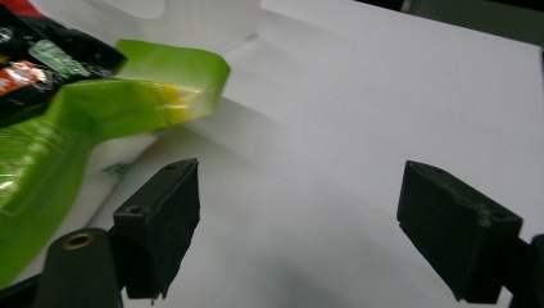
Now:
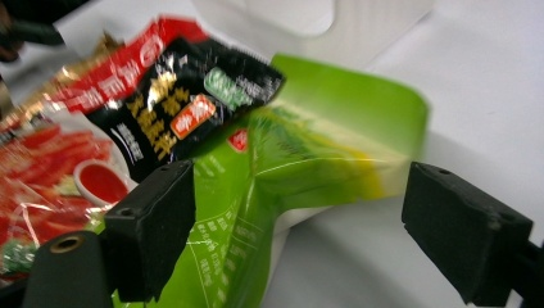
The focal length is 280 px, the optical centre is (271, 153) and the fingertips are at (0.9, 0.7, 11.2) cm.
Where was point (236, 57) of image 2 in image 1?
[74, 35]
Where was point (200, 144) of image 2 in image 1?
[19, 109]
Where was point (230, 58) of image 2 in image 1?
[67, 35]
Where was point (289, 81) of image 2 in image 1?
[130, 61]
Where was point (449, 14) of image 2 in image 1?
[268, 38]
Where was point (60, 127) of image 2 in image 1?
out of view
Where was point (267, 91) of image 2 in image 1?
[106, 67]
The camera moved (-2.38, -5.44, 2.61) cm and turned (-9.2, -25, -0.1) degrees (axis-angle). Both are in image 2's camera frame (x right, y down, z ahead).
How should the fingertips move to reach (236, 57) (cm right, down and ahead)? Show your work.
Match in image 1: (74, 35)
Lens distortion: small
With the camera's turn undone = (74, 35) rotated by (9.2, 25, 0.1) degrees = (214, 5)
Disparity in y = 5 - 57 = -52 px
Pixels from centre = 5 - 153 = -148 px
Depth = (focal length × move down - pixels from centre × move ahead) / disparity = (280 × (-5.44) - (-148) × 2.61) / (-52) = (-1523.2 - (-386.28)) / (-52) = -1136.92 / (-52) = 21.9 cm
Right of the camera = (x - centre x) × depth / focal length = (236 - 271) × 21.9 / 280 = -2.7 cm
Down from the camera = (y - centre y) × depth / focal length = (57 - 153) × 21.9 / 280 = -7.5 cm
Offset = (right, down, depth) - fingertips = (-2.7, -7.5, 21.9) - (0.9, 0.7, 11.2) = (-3.6, -8.2, 10.7) cm
Between the fingers? no
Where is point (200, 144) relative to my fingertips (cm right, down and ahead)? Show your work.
Match in image 1: (19, 109)
Lens distortion: small
With the camera's turn undone = (19, 109) rotated by (9.2, 25, 0.1) degrees = (181, 76)
Disparity in y = 76 - 144 = -68 px
Pixels from centre = 76 - 153 = -77 px
Depth = (focal length × move down - pixels from centre × move ahead) / disparity = (280 × (-5.44) - (-77) × 2.61) / (-68) = (-1523.2 - (-200.97)) / (-68) = -1322.23 / (-68) = 19.4 cm
Right of the camera = (x - centre x) × depth / focal length = (200 - 271) × 19.4 / 280 = -4.9 cm
Down from the camera = (y - centre y) × depth / focal length = (144 - 153) × 19.4 / 280 = -0.6 cm
Offset = (right, down, depth) - fingertips = (-4.9, -0.6, 19.4) - (0.9, 0.7, 11.2) = (-5.8, -1.3, 8.2) cm
Between the fingers? no
